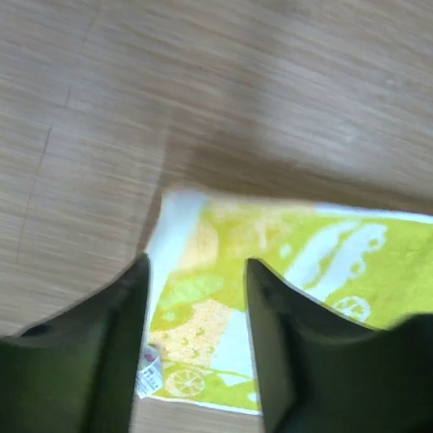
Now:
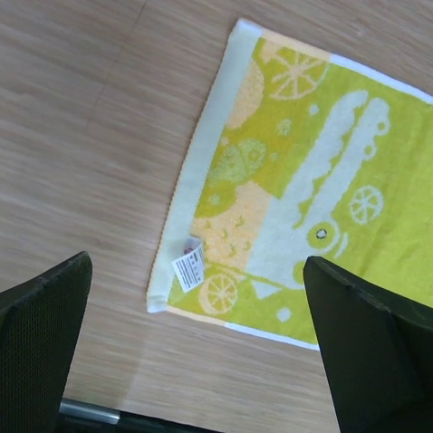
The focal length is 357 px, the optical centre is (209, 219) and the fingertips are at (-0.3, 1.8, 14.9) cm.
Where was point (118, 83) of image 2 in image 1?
[39, 216]
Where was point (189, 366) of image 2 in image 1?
[166, 427]
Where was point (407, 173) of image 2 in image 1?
[403, 284]
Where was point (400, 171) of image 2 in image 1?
[395, 283]
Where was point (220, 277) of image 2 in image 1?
[185, 372]
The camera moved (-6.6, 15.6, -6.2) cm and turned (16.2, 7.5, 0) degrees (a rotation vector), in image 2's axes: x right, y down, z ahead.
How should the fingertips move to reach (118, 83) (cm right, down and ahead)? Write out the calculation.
In image 1: (39, 216)
Lens distortion: small
Without the rotation = (39, 216) rotated by (-16.2, -7.5, 0) degrees = (-31, 324)
Disparity in y = 324 - 83 = 241 px
Pixels from centre = 324 - 219 = 105 px
Depth = (focal length · move down - pixels from centre · move ahead) / disparity = (357 · 15.6 - 105 · (-6.2)) / 241 = (5569.2 - (-651)) / 241 = 6220.2 / 241 = 25.8 cm
Right of the camera = (x - centre x) · depth / focal length = (118 - 209) · 25.8 / 357 = -6.6 cm
Down from the camera = (y - centre y) · depth / focal length = (83 - 219) · 25.8 / 357 = -9.8 cm
From the fingertips = (right, down, depth) - fingertips = (-6.6, -9.8, 25.8) - (-0.3, 1.8, 14.9) = (-6.3, -11.6, 10.9) cm
Is that point where the fingertips would close? no
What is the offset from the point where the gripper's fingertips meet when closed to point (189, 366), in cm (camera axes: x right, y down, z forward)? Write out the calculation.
In image 1: (166, 427)
Lens distortion: small
Without the rotation = (166, 427) rotated by (-16.2, -7.5, 0) degrees = (99, 604)
Disparity in y = 604 - 366 = 238 px
Pixels from centre = 604 - 219 = 385 px
Depth = (focal length · move down - pixels from centre · move ahead) / disparity = (357 · 15.6 - 385 · (-6.2)) / 238 = (5569.2 - (-2387)) / 238 = 7956.2 / 238 = 33.4 cm
Right of the camera = (x - centre x) · depth / focal length = (189 - 209) · 33.4 / 357 = -1.9 cm
Down from the camera = (y - centre y) · depth / focal length = (366 - 219) · 33.4 / 357 = 13.8 cm
From the fingertips = (right, down, depth) - fingertips = (-1.9, 13.8, 33.4) - (-0.3, 1.8, 14.9) = (-1.6, 12.0, 18.5) cm
Is that point where the fingertips would close? no
